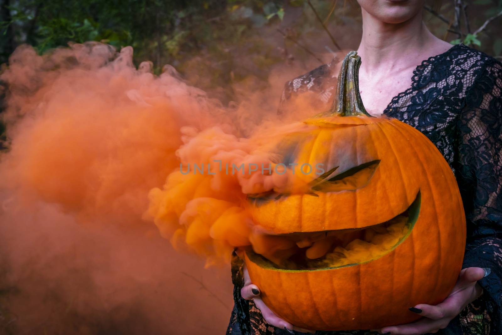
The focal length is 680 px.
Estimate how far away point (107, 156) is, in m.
1.10
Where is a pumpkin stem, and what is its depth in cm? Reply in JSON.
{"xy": [349, 89], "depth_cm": 106.0}
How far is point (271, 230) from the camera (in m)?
0.97
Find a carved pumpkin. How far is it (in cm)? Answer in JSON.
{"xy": [359, 222], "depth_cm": 94.3}
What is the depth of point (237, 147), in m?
0.99
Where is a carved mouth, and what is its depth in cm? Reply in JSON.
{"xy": [340, 245], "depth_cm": 98.1}
